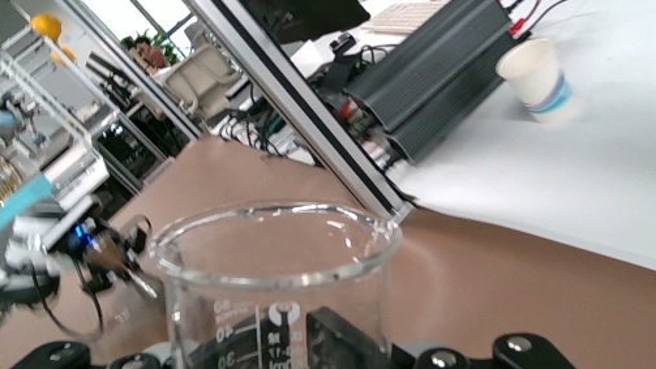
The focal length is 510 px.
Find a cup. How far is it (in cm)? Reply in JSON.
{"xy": [275, 287], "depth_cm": 9.5}
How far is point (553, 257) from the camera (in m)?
0.446
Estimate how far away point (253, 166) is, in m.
1.134
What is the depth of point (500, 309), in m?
0.440
